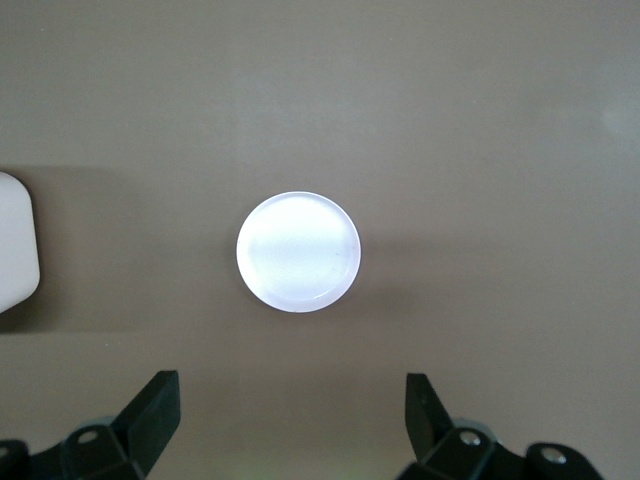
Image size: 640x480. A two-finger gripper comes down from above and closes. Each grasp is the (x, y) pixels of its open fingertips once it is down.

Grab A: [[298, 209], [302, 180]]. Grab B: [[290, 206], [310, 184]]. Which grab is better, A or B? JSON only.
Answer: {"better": "A", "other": "off_balance"}

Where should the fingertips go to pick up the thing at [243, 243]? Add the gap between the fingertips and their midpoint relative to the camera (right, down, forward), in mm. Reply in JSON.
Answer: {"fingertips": [[293, 319], [296, 288]], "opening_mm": 50, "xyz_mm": [-43, 98, 606]}

